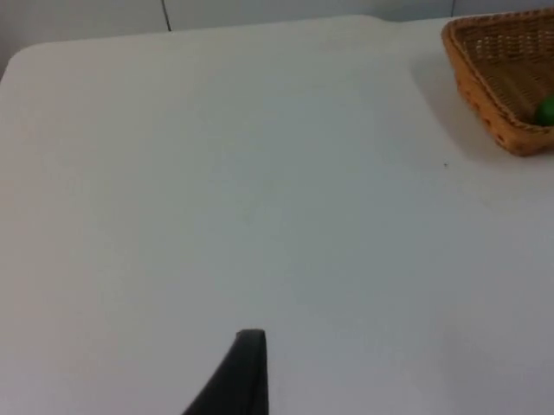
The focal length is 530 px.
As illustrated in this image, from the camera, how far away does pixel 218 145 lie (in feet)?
1.908

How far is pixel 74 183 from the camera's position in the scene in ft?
1.798

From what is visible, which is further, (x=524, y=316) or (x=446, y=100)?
(x=446, y=100)

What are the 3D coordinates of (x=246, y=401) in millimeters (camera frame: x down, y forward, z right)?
(27, 77, -5)

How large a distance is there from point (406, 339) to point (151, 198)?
0.915 feet

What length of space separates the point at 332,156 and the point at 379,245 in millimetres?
126

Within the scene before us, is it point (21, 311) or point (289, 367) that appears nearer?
point (289, 367)

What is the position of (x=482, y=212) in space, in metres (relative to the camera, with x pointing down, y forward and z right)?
(-0.005, 0.509, 0.193)

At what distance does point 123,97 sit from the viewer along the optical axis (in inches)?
25.29

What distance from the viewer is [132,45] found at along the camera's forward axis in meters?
0.717

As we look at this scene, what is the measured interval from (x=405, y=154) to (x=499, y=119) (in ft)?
0.313

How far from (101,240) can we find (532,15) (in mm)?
530

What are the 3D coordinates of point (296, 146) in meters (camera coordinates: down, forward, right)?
(-0.077, 0.577, 0.018)

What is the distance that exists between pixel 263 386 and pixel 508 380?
0.377 meters

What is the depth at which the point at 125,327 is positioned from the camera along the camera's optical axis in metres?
0.438

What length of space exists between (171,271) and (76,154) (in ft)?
0.656

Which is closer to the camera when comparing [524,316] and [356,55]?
[524,316]

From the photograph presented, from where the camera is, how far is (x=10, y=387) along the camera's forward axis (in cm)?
40.6

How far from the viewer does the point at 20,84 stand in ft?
2.185

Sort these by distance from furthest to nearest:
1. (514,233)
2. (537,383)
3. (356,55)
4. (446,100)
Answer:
(356,55) > (446,100) > (514,233) > (537,383)

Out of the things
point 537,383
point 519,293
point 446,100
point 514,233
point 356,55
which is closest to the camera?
point 537,383

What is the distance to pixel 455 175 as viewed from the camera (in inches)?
21.31

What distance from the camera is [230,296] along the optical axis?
1.492 ft
